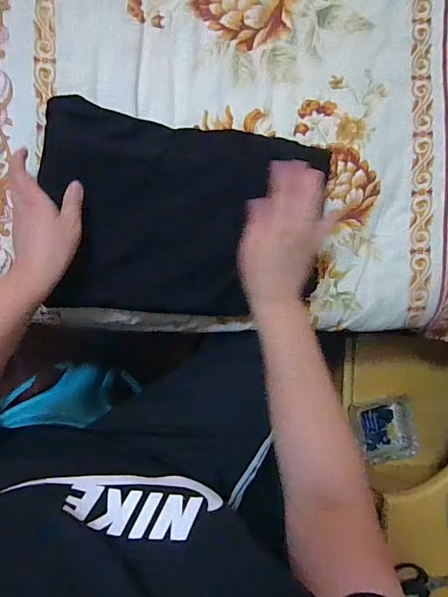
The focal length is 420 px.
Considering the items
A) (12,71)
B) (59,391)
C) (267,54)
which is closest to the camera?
(12,71)

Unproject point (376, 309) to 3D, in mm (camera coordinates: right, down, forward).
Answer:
(195, 16, 549)

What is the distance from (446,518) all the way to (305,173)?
533mm

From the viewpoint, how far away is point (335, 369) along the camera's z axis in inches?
29.67

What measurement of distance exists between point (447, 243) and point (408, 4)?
30.9 centimetres

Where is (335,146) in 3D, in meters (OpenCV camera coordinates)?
(0.136, -0.187, 0.529)

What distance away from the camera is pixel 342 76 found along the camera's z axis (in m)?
0.535

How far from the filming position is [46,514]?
25.0 centimetres

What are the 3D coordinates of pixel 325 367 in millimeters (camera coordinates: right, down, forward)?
(99, 69, 418)

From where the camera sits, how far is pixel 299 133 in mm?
527

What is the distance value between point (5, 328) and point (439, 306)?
519 mm

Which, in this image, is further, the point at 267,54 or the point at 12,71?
the point at 267,54

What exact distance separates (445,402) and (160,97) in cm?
68.5

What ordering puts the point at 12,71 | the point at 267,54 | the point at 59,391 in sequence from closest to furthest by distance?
the point at 12,71, the point at 267,54, the point at 59,391

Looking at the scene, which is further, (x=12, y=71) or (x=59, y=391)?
(x=59, y=391)

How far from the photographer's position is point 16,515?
0.802 feet

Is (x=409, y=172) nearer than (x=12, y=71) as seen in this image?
No

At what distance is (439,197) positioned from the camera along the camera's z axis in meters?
0.542

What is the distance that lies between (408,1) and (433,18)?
39 mm

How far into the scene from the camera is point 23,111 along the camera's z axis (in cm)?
47.0

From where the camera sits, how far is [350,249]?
1.776 ft

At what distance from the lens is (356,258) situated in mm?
541

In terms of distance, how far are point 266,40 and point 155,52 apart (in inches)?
5.50
